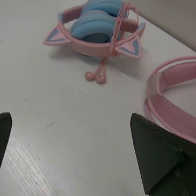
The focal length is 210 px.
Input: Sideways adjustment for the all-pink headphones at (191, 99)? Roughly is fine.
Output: 199 mm right
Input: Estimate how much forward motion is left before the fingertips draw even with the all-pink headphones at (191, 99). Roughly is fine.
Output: approximately 141 mm
